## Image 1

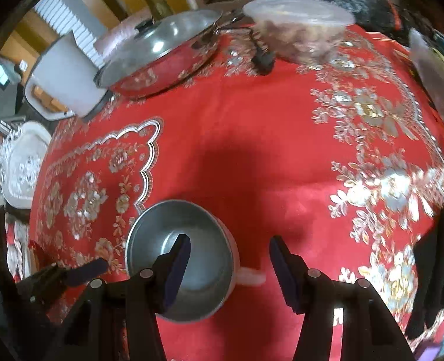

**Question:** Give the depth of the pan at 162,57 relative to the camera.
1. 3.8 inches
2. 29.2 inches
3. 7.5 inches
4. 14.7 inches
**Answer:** 3

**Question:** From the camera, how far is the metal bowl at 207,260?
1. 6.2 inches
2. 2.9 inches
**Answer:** 1

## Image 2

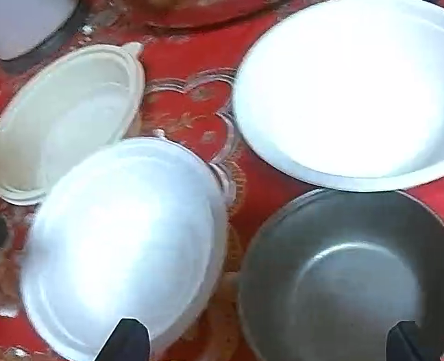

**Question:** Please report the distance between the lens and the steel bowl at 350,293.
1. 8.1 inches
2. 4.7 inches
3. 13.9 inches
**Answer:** 1

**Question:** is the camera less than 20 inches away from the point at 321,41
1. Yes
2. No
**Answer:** 1

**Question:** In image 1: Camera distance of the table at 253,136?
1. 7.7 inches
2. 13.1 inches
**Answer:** 1

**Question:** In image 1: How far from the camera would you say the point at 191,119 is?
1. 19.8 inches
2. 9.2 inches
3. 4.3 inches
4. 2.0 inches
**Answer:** 2

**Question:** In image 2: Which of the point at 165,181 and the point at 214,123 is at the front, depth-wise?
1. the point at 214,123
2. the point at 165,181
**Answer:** 2

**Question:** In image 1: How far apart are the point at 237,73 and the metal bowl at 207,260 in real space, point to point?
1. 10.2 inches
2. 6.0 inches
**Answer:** 1

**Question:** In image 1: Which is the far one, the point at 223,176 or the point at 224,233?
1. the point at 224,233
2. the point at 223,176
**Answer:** 2

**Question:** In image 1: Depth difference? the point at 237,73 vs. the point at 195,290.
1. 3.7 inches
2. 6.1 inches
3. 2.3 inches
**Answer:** 1

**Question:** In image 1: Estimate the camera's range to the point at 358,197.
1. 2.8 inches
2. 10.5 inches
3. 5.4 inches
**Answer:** 3

